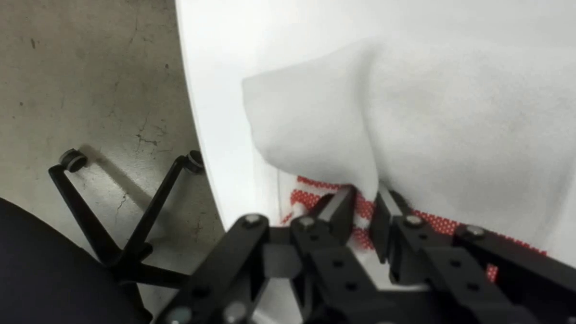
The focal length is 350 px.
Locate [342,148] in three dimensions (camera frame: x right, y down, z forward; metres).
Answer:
(0.024, -0.006, 0.154)

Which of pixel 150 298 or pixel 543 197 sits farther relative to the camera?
pixel 150 298

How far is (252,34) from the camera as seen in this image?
176 millimetres

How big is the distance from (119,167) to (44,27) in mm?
449

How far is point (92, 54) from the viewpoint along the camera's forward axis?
3.317 feet

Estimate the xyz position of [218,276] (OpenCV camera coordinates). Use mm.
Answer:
(-19, 31, 96)

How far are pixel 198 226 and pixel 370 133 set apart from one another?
98.3cm

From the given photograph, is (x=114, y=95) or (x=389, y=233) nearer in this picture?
(x=389, y=233)

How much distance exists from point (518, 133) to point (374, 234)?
0.074m

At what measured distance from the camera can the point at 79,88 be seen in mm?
1046

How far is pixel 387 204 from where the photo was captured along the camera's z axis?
0.147 metres

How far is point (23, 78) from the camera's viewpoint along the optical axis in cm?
108.6

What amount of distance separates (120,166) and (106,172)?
0.057m

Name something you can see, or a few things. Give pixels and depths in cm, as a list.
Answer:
- red-striped towel (446, 108): 14.9 cm

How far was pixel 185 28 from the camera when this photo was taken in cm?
18.4

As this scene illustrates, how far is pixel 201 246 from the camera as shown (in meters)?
1.088

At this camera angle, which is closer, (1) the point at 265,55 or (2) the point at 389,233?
(2) the point at 389,233

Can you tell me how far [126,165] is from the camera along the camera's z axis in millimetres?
1068
